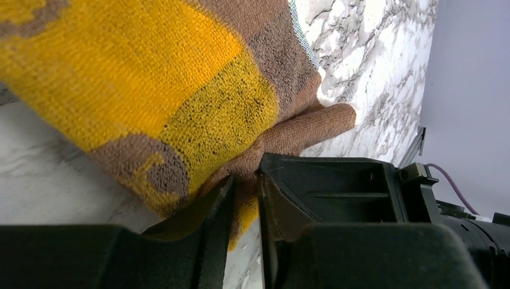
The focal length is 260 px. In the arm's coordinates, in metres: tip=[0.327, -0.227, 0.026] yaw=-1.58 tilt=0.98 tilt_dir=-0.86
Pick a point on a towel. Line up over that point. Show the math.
Towel: pixel (172, 82)
Where the gripper would land: (244, 180)
Offset right in the image ≈ -0.043 m
Offset up in the image ≈ 0.056 m
Image right, in the arm's axes = (cos(yaw), sin(yaw)) = (cos(-1.58), sin(-1.58)) = (-0.009, -1.000)
Image up, in the arm's axes = (-sin(yaw), cos(yaw)) = (1.000, -0.009)
Move = offset right · image right + offset up · image up = -0.043 · (-0.009, -1.000) + 0.056 · (1.000, -0.009) = (0.056, 0.042) m
Target = tip + move = (0.327, -0.227) + (0.056, 0.042) = (0.383, -0.185) m
Distance to move = √(0.056² + 0.042²) = 0.070 m
Lined up already (within 0.02 m)? 0.070 ≥ 0.02, so no
